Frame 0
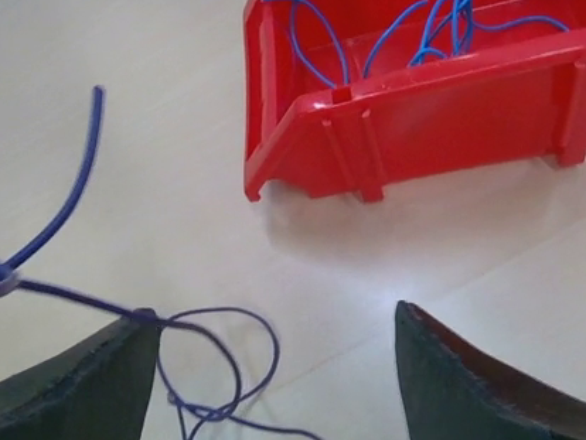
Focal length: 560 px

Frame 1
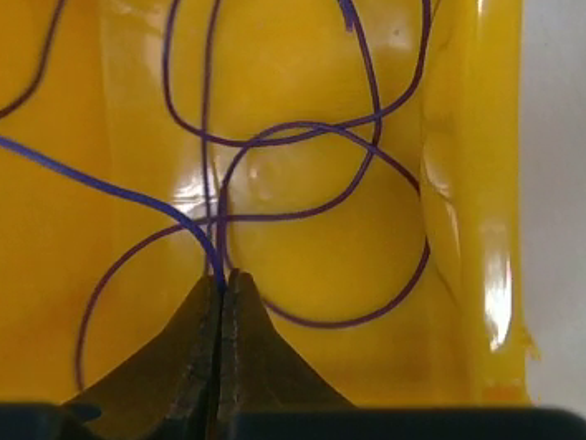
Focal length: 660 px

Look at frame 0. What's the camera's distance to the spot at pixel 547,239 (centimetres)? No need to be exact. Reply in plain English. Seen from the camera, the spot at pixel 547,239 lies at a depth of 24 cm.
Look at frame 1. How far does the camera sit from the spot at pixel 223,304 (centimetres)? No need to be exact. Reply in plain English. From where the picture was taken, the spot at pixel 223,304 is about 12 cm away.
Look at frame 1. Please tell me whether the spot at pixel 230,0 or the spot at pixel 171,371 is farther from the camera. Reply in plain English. Between the spot at pixel 230,0 and the spot at pixel 171,371, the more distant from the lens is the spot at pixel 230,0.
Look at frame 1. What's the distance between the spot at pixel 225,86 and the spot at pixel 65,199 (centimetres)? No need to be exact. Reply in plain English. The distance of the spot at pixel 225,86 from the spot at pixel 65,199 is about 6 cm.
